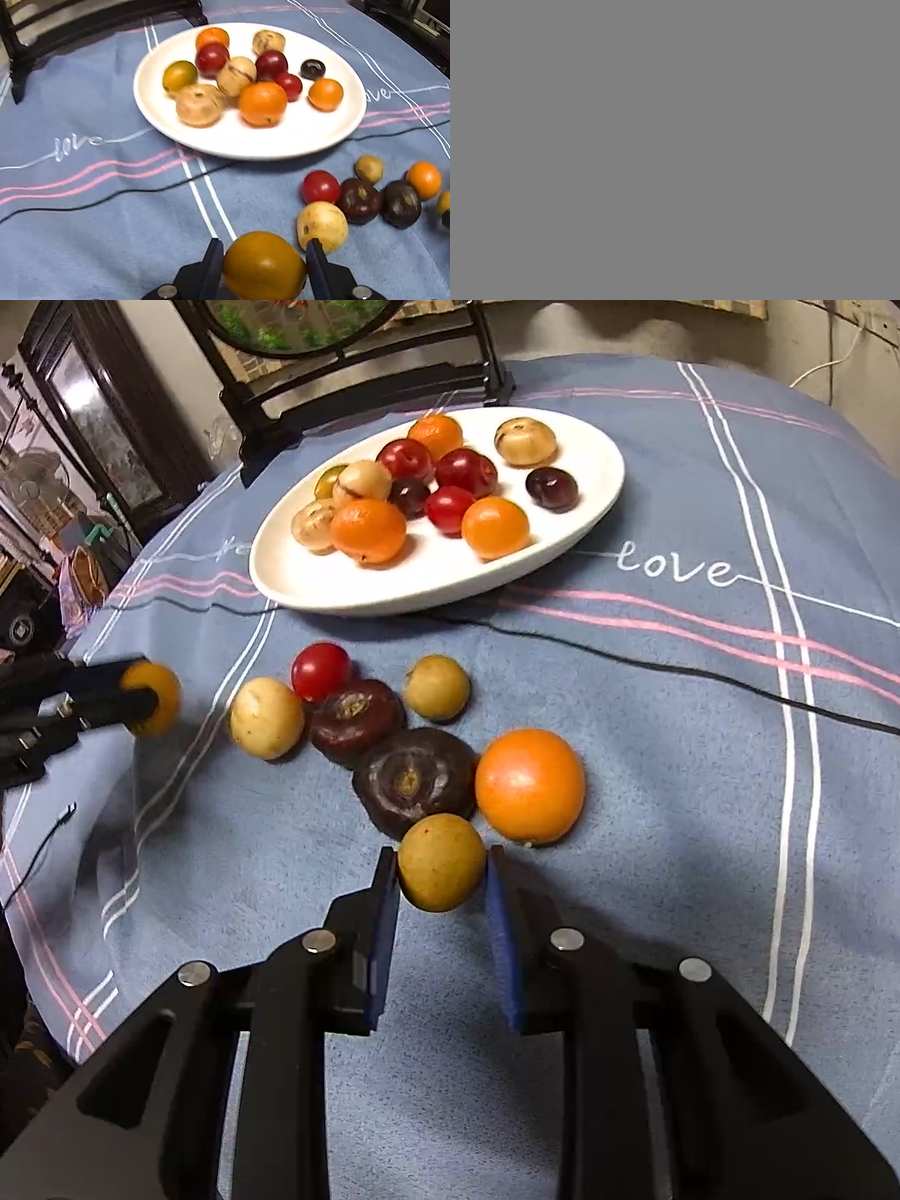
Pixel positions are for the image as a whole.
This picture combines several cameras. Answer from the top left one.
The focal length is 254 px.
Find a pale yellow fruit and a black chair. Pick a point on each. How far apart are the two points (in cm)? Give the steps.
Pale yellow fruit: pixel (322, 225), depth ≈ 16.7 cm
Black chair: pixel (99, 12), depth ≈ 29.2 cm
Gap in the image plane ≈ 44.6 cm
Depth gap = 29.2 - 16.7 = 12.5 cm
Straight-line distance = sqrt(gap in the image plane^2 + depth gap^2) = sqrt(44.6^2 + 12.5^2) = 46.3 cm
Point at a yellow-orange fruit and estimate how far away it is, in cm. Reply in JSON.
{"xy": [264, 268], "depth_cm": 10.7}
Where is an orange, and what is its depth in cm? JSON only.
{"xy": [423, 178], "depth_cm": 21.1}
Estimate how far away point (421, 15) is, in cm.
109.9
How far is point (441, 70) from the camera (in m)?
0.798
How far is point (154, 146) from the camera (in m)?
0.221
